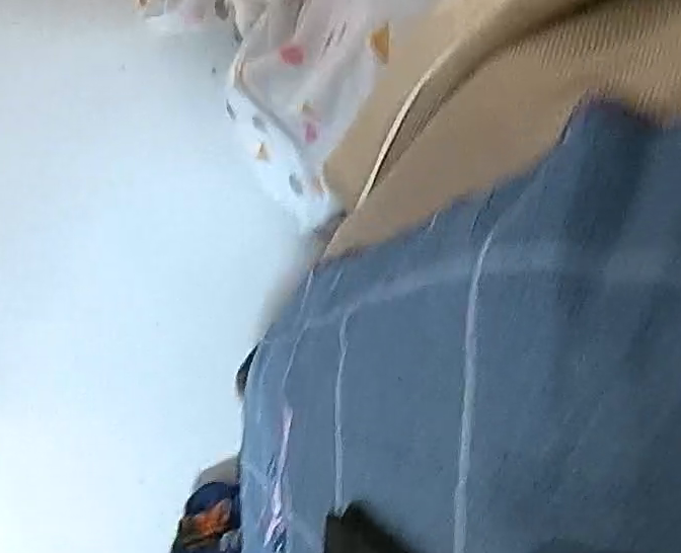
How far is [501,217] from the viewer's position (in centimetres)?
16.0

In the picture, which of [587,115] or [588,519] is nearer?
[588,519]

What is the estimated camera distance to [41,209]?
0.761m

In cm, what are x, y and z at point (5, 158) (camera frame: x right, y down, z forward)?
(-45.7, -18.5, 76.3)

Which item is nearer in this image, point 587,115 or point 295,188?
point 587,115

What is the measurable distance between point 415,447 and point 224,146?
2.349ft

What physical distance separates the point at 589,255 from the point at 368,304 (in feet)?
0.423

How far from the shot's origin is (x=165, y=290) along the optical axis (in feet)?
2.543

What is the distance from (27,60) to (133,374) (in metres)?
0.493

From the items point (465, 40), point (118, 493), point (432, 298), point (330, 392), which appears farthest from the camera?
point (118, 493)

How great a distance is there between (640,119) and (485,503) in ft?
0.346

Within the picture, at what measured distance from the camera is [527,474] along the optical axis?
4.93 inches

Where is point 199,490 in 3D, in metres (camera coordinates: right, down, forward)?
(-0.178, 0.253, 0.719)

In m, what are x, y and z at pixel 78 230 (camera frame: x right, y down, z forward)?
(-0.340, -0.074, 0.767)

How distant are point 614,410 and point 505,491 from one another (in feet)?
0.119

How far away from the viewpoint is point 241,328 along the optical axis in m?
0.785

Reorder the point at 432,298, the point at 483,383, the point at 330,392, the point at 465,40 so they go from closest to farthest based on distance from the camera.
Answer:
the point at 483,383 < the point at 432,298 < the point at 330,392 < the point at 465,40

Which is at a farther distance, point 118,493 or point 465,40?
point 118,493

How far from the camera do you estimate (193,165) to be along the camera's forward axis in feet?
2.679

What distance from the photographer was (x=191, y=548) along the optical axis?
0.674 metres

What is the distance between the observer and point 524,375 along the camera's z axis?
5.23 inches

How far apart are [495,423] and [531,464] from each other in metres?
0.016

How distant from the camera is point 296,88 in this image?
0.640 metres
